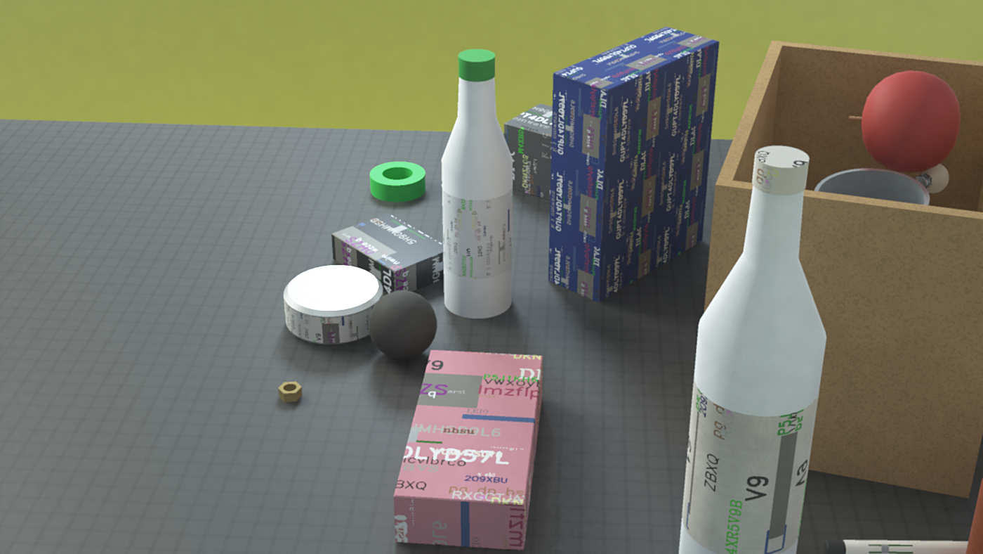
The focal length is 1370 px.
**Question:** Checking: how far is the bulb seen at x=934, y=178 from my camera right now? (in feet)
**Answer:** 3.6 feet

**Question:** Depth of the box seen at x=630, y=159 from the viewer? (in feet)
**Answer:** 3.9 feet

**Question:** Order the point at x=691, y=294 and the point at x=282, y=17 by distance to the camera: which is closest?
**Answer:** The point at x=691, y=294

